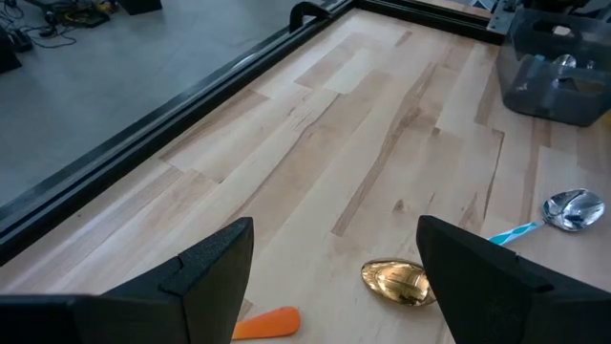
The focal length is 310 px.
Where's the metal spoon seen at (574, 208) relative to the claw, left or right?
right

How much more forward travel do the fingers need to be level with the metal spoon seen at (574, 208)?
approximately 0.190 m

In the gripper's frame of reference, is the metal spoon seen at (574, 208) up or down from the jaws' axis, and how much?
0.085 m down

